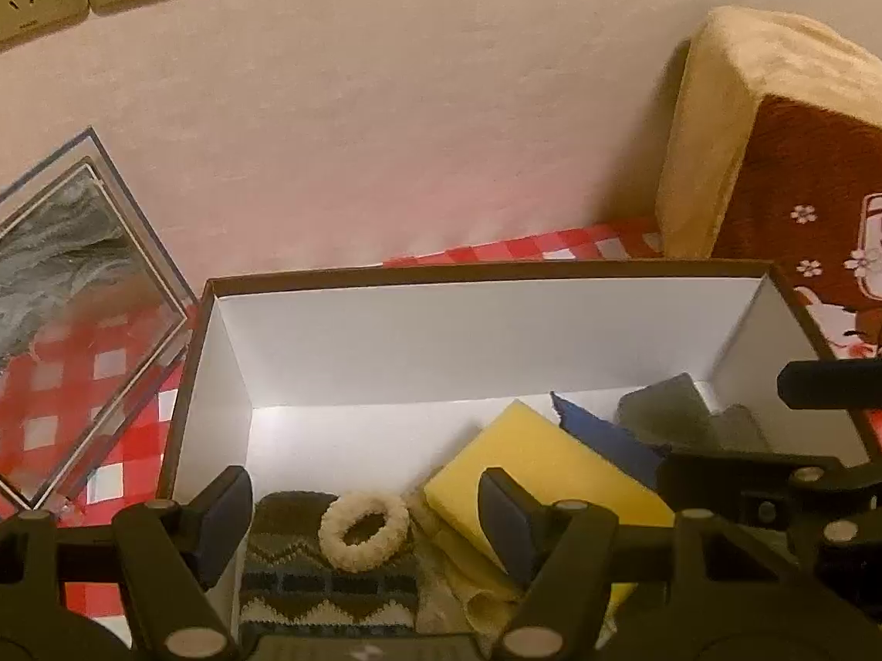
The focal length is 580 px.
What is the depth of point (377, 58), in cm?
37.0
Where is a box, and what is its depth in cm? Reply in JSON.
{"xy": [354, 379], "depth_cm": 36.0}
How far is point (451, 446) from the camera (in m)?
0.356
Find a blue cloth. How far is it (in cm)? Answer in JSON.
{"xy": [603, 438], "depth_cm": 27.2}
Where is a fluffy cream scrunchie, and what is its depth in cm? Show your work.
Pixel: (363, 556)
Edge pixels: (319, 532), (407, 532)
Apparent size = 407 - 319 = 88 px
Real size ~ 4.5 cm
Distance = focal length * real size / apparent size = 580 * 4.5 / 88 = 29.7 cm
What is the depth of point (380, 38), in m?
0.360
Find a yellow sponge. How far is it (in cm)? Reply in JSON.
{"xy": [522, 441], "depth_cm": 27.7}
